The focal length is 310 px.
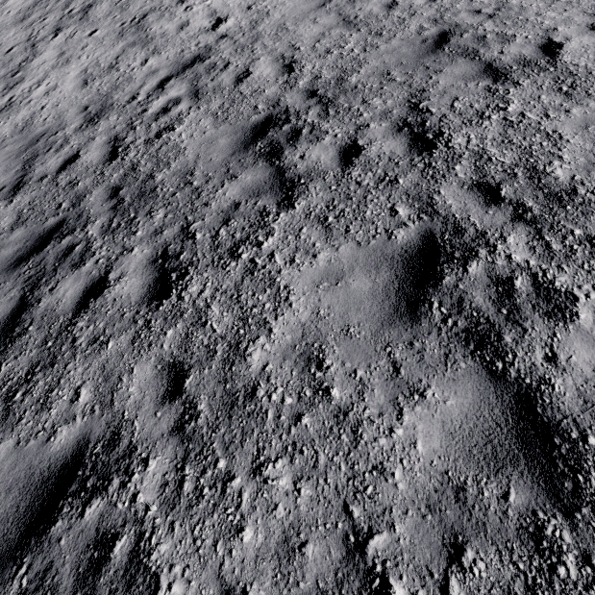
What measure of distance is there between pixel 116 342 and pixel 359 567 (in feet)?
10.4

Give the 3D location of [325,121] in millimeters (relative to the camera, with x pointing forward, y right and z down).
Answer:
(5327, 481, -3026)

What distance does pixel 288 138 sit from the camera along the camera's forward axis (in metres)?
5.26

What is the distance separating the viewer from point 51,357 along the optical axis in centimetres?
360

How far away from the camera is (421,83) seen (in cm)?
540

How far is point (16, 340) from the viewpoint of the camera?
387cm

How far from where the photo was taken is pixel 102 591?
222 centimetres

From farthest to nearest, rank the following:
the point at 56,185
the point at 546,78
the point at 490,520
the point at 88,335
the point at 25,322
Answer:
the point at 56,185 → the point at 546,78 → the point at 25,322 → the point at 88,335 → the point at 490,520

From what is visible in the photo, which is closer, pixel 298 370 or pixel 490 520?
pixel 490 520

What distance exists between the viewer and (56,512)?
2.59m

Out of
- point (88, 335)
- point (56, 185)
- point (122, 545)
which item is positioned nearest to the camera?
point (122, 545)

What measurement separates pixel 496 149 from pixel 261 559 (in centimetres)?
514

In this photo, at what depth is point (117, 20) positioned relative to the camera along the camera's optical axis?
9872 mm

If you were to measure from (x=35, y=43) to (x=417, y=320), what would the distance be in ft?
48.5

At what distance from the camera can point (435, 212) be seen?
3660 millimetres

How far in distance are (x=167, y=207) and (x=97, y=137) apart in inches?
141

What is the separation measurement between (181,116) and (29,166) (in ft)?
11.5

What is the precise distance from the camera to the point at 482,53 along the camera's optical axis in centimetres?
557

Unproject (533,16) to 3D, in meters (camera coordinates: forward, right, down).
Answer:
(6.03, 4.57, -5.44)

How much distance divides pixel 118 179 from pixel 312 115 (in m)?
3.74

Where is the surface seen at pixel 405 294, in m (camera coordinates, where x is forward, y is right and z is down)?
(3.13, 1.09, -0.03)

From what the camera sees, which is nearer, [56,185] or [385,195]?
[385,195]

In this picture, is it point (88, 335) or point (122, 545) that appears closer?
point (122, 545)
